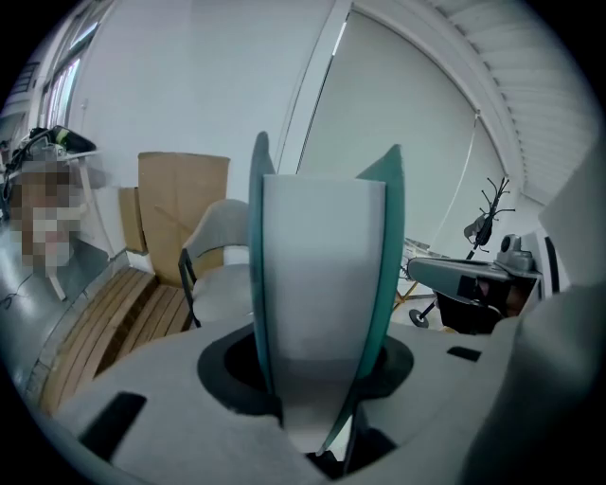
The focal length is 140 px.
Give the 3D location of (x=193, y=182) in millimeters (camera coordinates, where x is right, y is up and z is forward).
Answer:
(-623, 339, 664)

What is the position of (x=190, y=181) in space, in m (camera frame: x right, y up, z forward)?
(-0.639, 0.344, 0.656)

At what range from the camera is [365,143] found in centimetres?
87.1

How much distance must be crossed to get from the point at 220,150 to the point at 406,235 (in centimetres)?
177.5

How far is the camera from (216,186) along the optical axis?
2.331 feet

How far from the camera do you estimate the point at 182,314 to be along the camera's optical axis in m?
0.74

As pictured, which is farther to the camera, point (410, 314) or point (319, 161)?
point (410, 314)

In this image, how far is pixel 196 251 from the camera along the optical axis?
629mm

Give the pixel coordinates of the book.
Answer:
[323, 265]

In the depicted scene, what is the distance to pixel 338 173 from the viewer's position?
97.0cm

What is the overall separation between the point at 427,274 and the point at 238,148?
896 millimetres

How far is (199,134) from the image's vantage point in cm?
57.2

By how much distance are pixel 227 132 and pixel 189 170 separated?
29.7 centimetres

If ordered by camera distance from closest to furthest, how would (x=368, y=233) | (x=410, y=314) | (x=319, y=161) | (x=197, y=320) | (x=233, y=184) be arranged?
(x=368, y=233) → (x=197, y=320) → (x=233, y=184) → (x=319, y=161) → (x=410, y=314)

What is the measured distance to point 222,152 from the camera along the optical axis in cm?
64.5

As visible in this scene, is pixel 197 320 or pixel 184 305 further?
pixel 184 305

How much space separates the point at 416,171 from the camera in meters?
1.00

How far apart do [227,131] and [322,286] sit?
0.91 metres
